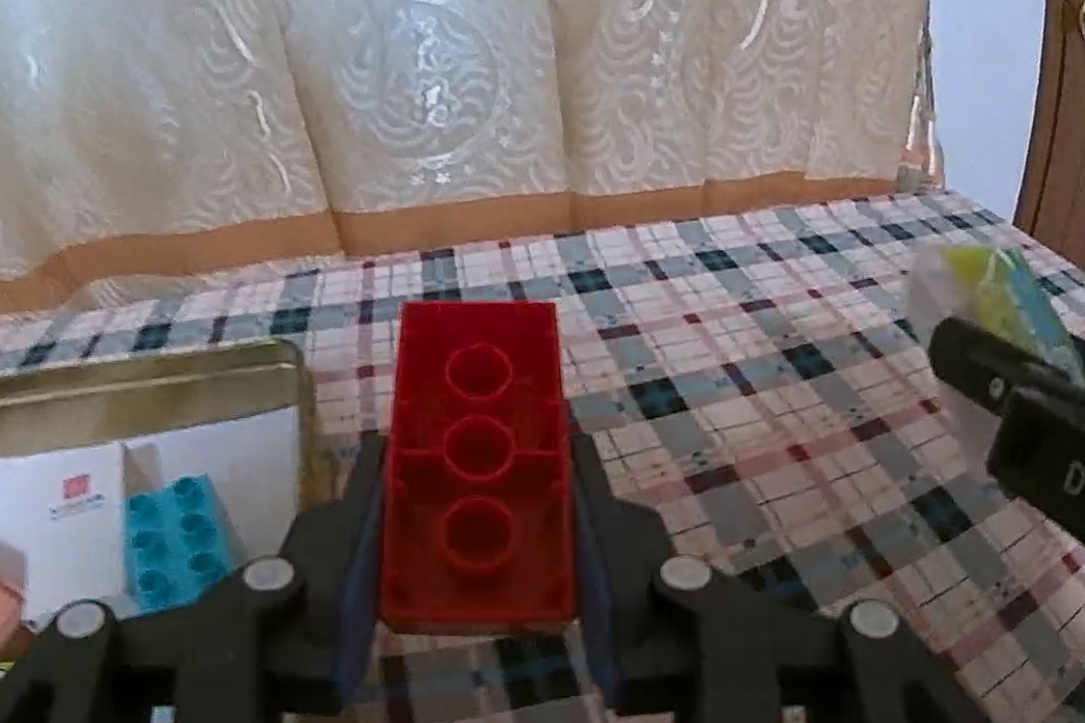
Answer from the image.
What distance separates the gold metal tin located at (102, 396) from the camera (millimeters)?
232 mm
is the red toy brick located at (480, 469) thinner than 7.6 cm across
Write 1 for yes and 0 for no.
1
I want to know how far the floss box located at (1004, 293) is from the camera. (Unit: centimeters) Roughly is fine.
15 cm
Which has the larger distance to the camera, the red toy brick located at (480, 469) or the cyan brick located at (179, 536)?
the cyan brick
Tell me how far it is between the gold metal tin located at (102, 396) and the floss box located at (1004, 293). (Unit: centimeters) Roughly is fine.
34 cm
